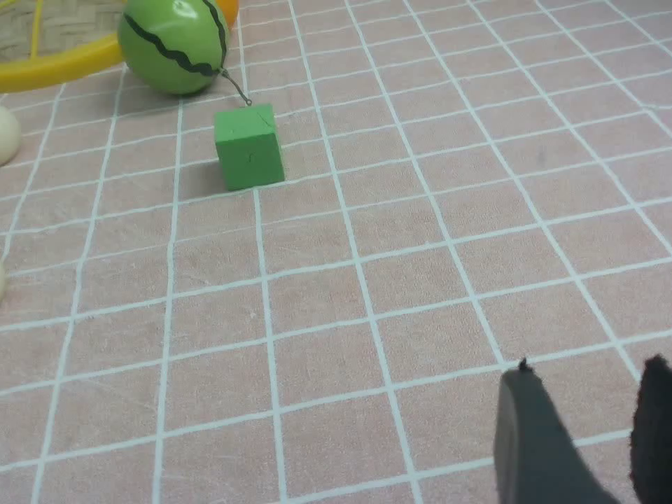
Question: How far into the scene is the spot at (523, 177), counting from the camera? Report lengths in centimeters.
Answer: The spot at (523, 177) sits about 36.7 centimeters away.

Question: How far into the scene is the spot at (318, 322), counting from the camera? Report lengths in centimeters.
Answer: 30.5 centimeters or so.

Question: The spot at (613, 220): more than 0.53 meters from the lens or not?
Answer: No

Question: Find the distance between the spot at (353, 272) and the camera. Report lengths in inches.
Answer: It's roughly 12.9 inches from the lens.

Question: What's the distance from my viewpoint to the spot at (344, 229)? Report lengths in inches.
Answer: About 13.9 inches from the camera.

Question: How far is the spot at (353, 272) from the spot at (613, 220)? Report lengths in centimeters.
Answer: Close to 13.8 centimeters.

